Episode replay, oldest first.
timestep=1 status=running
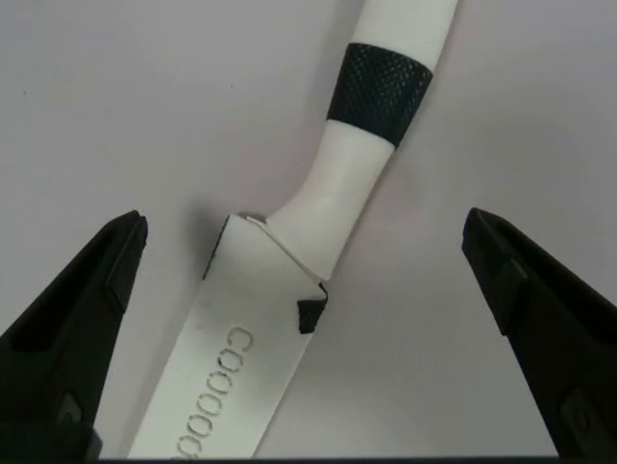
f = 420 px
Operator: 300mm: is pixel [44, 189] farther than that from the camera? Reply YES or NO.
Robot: NO
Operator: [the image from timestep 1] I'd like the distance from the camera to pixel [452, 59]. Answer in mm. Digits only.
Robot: 150
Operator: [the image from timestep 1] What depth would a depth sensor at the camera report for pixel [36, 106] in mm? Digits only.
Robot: 146
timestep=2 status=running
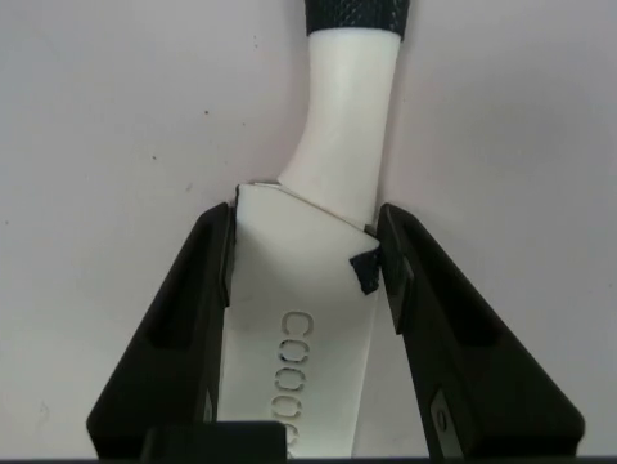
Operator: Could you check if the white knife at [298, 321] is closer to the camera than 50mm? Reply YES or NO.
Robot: NO
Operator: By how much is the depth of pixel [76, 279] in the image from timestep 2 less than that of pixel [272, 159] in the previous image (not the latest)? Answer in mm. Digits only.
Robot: 22
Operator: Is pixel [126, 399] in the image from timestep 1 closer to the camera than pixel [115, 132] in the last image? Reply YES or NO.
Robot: NO
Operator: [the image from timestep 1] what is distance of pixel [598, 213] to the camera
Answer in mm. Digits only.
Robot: 149
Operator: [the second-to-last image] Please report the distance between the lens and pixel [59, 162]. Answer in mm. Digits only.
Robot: 149
